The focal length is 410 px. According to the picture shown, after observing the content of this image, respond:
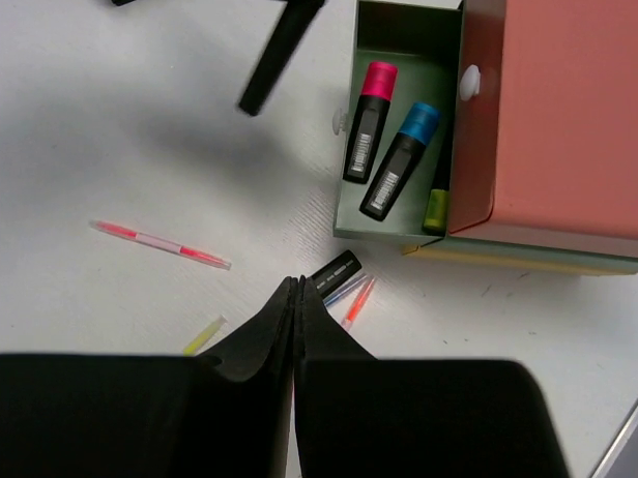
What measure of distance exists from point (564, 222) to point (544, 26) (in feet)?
0.360

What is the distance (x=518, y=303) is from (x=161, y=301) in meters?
0.371

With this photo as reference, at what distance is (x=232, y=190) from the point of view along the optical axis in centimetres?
43.1

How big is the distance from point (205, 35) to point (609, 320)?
0.536 metres

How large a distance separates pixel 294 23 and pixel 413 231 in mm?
196

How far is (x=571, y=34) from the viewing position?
0.223m

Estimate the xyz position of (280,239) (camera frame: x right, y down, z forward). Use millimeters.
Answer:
(-41, 1, 425)

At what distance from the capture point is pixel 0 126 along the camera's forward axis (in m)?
0.433

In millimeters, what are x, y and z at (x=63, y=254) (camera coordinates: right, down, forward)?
(-266, 16, 417)

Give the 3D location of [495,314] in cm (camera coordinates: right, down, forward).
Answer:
(18.4, 7.8, 42.1)

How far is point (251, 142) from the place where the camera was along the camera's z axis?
0.438 metres

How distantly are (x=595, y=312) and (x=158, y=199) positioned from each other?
475 millimetres

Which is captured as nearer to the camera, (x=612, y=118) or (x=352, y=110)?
(x=612, y=118)

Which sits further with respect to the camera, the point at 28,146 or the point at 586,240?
the point at 28,146

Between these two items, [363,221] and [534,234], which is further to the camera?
[363,221]

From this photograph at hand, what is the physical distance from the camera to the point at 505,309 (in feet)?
1.384

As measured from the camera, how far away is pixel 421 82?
14.53 inches

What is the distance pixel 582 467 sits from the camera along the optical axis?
40.3cm

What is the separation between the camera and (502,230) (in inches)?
9.11

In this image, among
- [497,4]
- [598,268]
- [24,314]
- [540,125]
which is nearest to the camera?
[540,125]

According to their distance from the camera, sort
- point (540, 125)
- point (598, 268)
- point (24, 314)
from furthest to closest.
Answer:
point (24, 314) > point (598, 268) > point (540, 125)

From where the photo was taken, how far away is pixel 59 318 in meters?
0.408

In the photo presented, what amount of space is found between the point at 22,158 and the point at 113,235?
0.435ft
